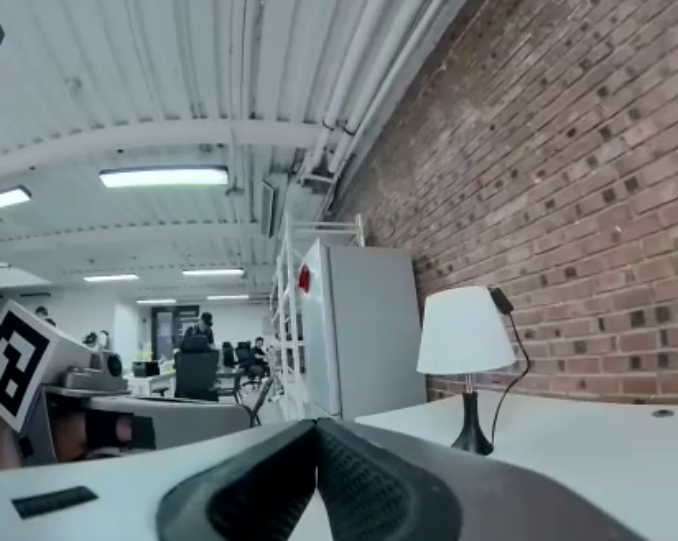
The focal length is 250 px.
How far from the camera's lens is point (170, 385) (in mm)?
2150

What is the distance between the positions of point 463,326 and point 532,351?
57.4 centimetres

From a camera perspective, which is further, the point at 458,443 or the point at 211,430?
the point at 458,443

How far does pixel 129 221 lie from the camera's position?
9.935 ft

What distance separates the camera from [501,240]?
0.923 meters

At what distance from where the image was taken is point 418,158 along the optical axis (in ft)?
4.690

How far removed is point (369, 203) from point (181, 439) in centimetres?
210.7

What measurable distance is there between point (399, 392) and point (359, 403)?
224mm

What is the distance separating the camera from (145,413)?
0.103 m

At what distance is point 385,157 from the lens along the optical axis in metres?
1.801

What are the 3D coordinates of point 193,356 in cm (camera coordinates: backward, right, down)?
(-223.2, -151.8, 87.5)

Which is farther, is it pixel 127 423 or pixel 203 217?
pixel 203 217

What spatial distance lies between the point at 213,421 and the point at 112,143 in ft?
8.717

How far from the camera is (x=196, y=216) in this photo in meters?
3.324

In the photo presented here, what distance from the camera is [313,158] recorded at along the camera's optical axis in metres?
2.052

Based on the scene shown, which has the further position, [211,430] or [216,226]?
[216,226]

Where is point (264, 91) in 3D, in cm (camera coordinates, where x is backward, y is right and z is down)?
(-174.3, -56.7, -145.7)

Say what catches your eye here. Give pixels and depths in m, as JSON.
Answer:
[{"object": "lamp", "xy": [466, 356], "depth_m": 0.429}]
